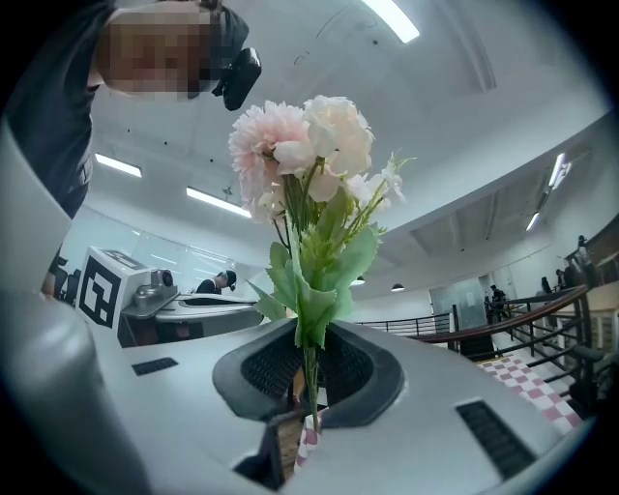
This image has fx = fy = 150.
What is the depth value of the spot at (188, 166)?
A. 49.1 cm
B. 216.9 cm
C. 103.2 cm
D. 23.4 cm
B
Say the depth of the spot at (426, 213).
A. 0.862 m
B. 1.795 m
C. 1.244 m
C
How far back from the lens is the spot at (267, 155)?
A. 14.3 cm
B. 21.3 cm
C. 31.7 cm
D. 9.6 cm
D
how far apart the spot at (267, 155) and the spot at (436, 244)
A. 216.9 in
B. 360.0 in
A
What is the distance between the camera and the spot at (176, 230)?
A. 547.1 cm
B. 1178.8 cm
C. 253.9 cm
C
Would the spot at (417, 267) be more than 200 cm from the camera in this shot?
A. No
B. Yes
B
